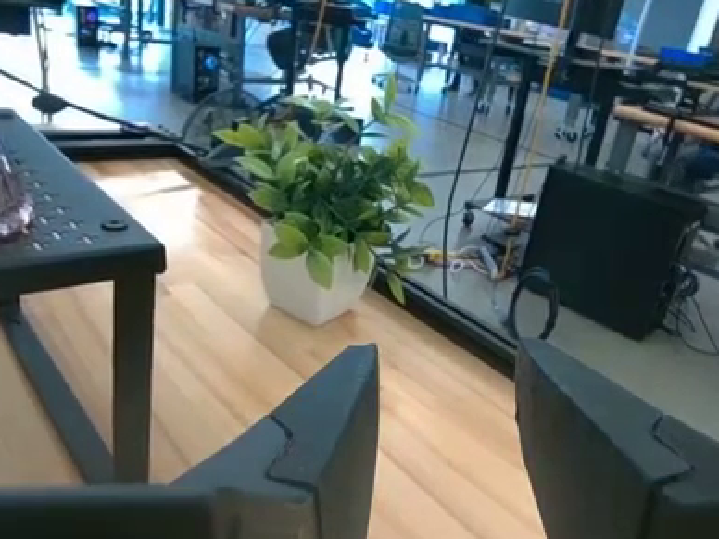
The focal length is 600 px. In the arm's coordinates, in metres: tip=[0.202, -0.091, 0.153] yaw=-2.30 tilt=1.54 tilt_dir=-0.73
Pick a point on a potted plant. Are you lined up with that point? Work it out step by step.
Potted plant: at (338, 191)
Going straight down, the gripper lands: below the picture
Gap right in the picture ≈ -0.042 m
Gap up in the picture ≈ 0.306 m
Picture right, in the arm's axes = (cos(yaw), sin(yaw)) = (cos(-2.30), sin(-2.30)) = (-0.666, -0.746)
Picture up, in the arm's axes = (-sin(yaw), cos(yaw)) = (0.746, -0.666)
Move = gap right × picture right + gap up × picture up = -0.042 × (-0.666, -0.746) + 0.306 × (0.746, -0.666) = (0.256, -0.172) m
Goal = tip + move = (0.202, -0.091) + (0.256, -0.172) = (0.458, -0.263) m
Distance to move = √(0.256² + (-0.172)²) = 0.308 m
Lined up (within 0.02 m)? 0.308 ≥ 0.02, so no
